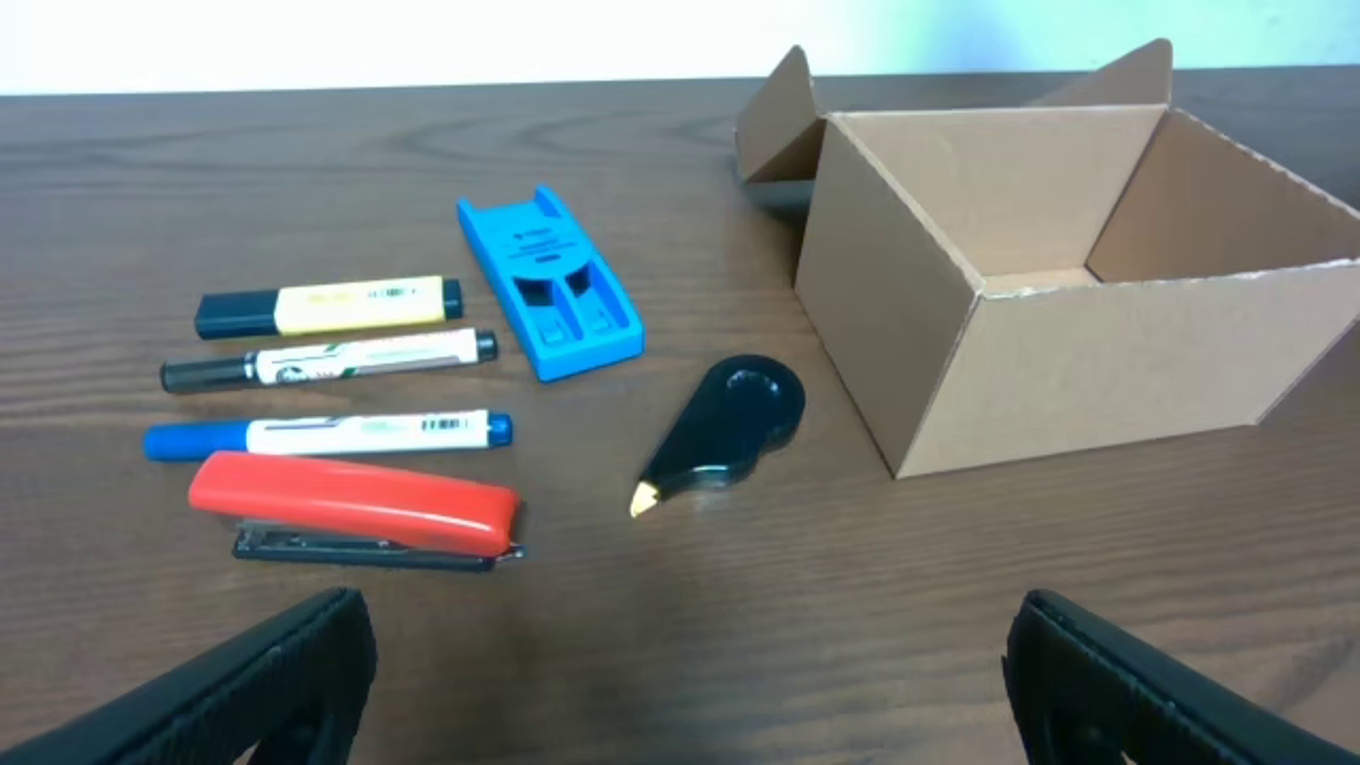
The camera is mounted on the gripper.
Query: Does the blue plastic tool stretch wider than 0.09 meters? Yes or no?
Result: No
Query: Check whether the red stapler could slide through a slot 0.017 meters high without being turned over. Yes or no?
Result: No
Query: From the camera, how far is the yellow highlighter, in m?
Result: Somewhere near 0.329 meters.
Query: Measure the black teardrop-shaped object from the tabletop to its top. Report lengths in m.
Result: It's 0.018 meters tall.
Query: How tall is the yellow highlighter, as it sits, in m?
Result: It's 0.017 meters tall.
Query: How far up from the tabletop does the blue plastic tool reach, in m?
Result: It stands 0.028 meters high.
